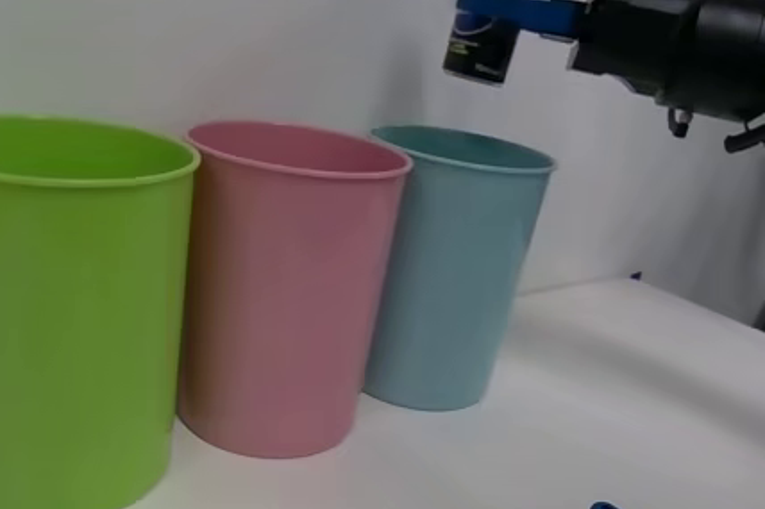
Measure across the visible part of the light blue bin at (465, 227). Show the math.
Real size ≈ 25.2 cm
Opposite edges: (455, 408), (465, 133)
Size in pixels = sqrt((465 - 455)^2 + (408 - 133)^2) = 275 px
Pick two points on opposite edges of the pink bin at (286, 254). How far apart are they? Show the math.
Real size ≈ 25.6 cm
Opposite edges: (287, 455), (301, 127)
Size in pixels = sqrt((301 - 287)^2 + (455 - 127)^2) = 328 px
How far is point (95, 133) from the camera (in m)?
0.477
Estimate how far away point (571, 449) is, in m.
0.577
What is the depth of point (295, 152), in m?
0.561
